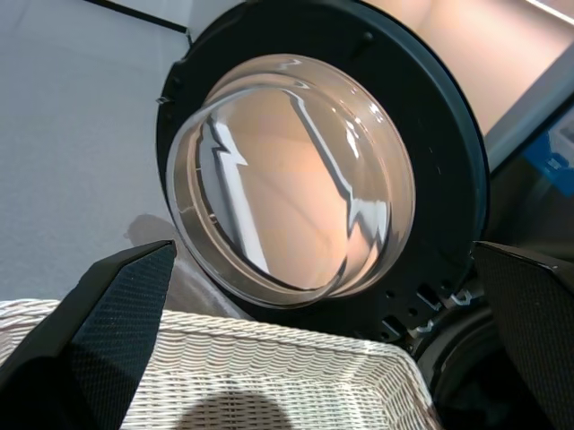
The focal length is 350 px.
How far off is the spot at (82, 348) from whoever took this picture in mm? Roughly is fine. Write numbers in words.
Sixty-four millimetres
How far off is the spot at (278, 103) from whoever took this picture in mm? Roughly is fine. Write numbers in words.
Three hundred twenty-nine millimetres
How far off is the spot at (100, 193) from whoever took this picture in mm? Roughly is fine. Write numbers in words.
Seven hundred sixty-one millimetres
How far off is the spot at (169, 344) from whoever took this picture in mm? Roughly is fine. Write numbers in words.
Two hundred sixty-four millimetres
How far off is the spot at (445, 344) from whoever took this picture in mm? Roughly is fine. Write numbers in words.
Three hundred ninety-four millimetres
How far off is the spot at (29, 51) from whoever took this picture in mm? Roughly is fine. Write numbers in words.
Nine hundred seventy-eight millimetres
